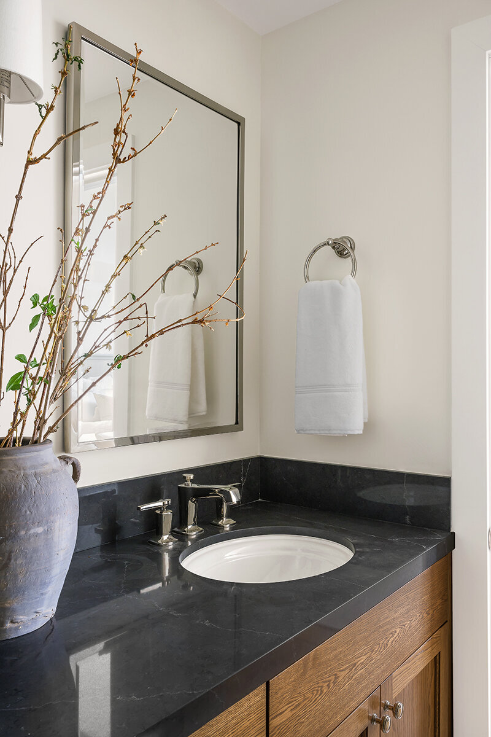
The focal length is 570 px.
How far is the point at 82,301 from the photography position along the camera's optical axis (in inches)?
52.9

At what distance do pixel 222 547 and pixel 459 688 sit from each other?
738 millimetres

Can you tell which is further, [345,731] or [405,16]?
[405,16]

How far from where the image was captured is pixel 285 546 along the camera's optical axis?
153cm

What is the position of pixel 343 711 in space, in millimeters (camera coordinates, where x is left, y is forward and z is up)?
(-184, 1076, -645)

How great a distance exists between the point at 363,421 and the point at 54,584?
3.15 feet

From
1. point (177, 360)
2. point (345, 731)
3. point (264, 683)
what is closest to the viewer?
point (264, 683)

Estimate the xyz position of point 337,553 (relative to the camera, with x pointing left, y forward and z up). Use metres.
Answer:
(-0.23, 1.45, -0.47)

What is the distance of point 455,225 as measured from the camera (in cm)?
154

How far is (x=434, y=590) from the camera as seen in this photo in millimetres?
1429

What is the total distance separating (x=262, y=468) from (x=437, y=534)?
24.5 inches

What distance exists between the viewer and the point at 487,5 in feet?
4.95

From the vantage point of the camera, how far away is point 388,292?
1.67 meters

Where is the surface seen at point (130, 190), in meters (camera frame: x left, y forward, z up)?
(0.29, 1.46, 0.45)

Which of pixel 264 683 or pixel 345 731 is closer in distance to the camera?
pixel 264 683

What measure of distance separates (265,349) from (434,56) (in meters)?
0.99

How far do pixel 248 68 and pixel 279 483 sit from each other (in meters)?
1.39

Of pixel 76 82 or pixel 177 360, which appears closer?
pixel 76 82

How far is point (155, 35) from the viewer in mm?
1559

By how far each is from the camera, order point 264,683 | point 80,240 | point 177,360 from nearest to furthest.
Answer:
point 264,683
point 80,240
point 177,360

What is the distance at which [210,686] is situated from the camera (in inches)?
30.7

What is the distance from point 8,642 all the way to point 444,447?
3.79 ft

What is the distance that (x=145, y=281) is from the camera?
1.50m
